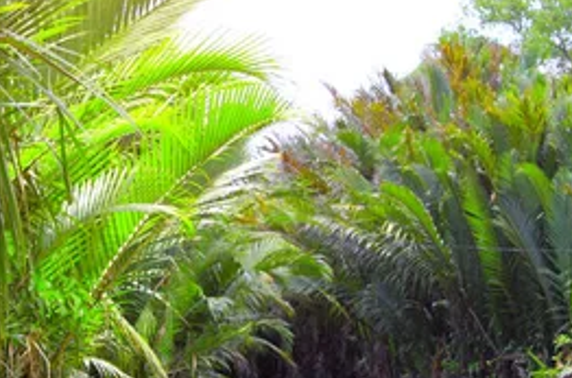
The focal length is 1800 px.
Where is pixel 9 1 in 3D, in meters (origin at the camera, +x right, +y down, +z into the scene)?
(-0.93, -0.64, 6.02)

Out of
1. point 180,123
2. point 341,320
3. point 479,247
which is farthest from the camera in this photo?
point 341,320

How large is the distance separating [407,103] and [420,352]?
19.7 ft

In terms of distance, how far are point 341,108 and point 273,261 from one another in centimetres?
1306

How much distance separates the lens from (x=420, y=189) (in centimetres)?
2664

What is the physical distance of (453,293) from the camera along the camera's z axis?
26.4 m

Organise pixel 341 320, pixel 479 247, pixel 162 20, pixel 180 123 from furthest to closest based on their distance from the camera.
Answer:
pixel 341 320 → pixel 479 247 → pixel 180 123 → pixel 162 20

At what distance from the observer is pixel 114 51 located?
26.1 feet

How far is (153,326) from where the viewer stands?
54.3 feet

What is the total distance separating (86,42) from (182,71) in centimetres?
91

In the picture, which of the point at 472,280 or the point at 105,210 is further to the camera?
the point at 472,280

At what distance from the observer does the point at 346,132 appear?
3152 centimetres

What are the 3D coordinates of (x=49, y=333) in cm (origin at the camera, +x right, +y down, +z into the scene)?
(-135, 82, 1017)

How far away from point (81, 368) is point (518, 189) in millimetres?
14116

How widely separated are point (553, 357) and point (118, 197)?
622 inches

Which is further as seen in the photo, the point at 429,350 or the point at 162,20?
the point at 429,350

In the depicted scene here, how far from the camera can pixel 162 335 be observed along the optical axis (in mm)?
17007

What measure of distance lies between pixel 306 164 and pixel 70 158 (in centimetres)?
2551

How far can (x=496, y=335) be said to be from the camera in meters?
25.8

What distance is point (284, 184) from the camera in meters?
31.0

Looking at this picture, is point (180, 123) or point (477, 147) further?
point (477, 147)

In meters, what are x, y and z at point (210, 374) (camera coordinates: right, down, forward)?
(-0.83, 2.04, 19.70)

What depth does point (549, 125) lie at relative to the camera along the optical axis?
26.2 meters
